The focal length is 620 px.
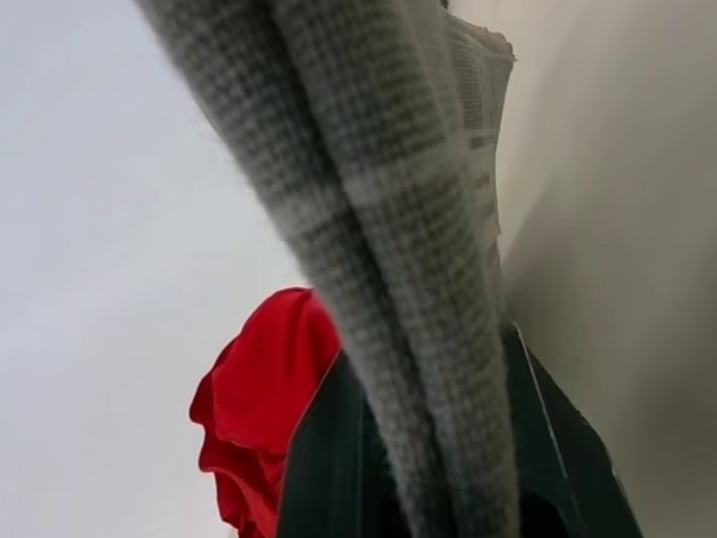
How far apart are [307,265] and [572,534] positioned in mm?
36

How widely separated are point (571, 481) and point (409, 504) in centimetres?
1.7

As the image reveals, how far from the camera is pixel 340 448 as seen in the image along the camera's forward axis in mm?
67

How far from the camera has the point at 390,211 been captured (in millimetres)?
57

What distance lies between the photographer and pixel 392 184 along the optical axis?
0.057 meters

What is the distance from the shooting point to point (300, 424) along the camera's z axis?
0.071 metres

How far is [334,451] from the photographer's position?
0.219 feet

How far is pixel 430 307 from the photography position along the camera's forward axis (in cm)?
5.8

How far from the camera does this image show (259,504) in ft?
1.303

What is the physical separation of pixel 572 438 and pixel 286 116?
4.6 centimetres

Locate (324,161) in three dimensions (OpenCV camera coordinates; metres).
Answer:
(-0.003, -0.010, 0.057)

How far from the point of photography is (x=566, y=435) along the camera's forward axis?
67mm

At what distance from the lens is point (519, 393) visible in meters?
0.071

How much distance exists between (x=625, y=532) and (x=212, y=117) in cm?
5.6

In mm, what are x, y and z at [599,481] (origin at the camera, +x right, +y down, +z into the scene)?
(25, 22, 63)

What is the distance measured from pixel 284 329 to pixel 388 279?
32.2 centimetres

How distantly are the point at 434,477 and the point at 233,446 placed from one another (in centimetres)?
39.6

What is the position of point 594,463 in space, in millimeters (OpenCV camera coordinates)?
(25, 21, 65)
